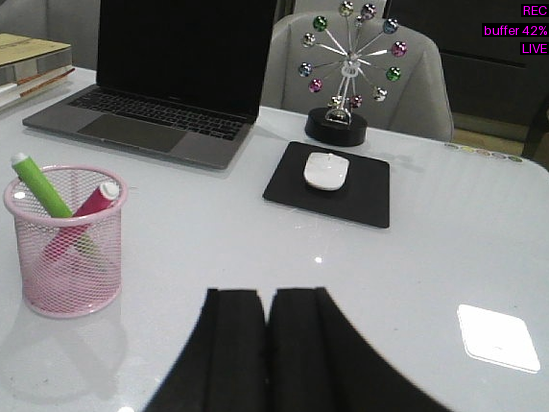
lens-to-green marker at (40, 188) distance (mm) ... 373
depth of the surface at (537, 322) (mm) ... 481
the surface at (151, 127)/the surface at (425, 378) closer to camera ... surface at (425, 378)
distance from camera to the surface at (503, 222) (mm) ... 650
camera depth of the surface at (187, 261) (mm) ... 473
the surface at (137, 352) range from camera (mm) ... 371
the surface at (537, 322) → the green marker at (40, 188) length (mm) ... 476
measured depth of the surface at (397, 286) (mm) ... 492
